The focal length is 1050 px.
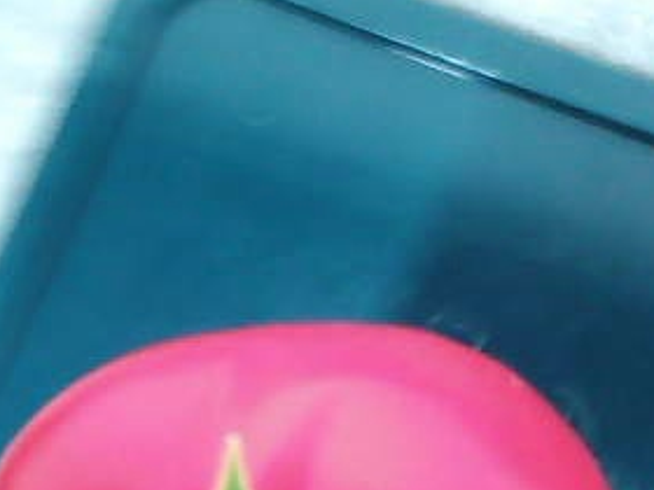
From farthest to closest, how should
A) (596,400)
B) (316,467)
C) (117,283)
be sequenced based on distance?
(117,283), (596,400), (316,467)

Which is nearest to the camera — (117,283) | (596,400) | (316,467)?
(316,467)

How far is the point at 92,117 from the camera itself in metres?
0.236

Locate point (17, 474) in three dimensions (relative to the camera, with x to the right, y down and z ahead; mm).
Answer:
(-32, 24, 106)

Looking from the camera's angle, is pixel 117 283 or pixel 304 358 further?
pixel 117 283

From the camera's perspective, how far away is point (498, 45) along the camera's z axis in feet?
0.749

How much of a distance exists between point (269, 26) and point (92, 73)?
0.134ft

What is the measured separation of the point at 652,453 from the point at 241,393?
12.7 cm

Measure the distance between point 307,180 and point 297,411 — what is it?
0.130m

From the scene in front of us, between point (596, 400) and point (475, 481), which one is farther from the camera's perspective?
point (596, 400)

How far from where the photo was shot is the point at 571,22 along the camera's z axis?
0.230m

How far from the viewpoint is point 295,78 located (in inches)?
9.17

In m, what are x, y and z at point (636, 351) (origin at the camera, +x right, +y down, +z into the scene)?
(0.061, 0.021, 0.210)

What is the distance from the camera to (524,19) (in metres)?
0.232

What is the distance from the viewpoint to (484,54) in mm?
228

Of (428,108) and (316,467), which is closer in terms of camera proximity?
(316,467)

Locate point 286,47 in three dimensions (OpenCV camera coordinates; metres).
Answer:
(-0.009, -0.043, 0.235)

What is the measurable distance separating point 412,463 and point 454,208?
0.129 meters

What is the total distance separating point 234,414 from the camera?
0.332 feet

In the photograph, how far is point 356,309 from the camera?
22.0cm

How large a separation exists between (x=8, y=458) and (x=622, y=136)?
15.2cm

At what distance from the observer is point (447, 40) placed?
0.754 feet

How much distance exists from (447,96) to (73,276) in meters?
0.090
